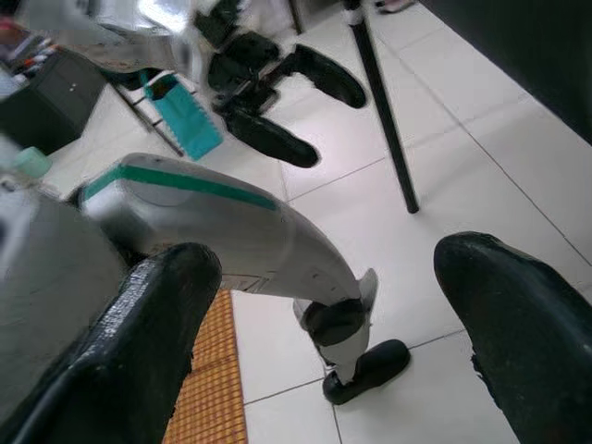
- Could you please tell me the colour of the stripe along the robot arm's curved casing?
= Green
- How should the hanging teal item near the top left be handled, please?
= Grasp it gently and move it slowly so that it doesn't snag on anything nearby.
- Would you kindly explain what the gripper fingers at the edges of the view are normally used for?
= They are normally used for grasping and holding objects.
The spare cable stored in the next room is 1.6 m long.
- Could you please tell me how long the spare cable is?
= 1.6 m
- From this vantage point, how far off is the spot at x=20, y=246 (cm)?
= 16.0
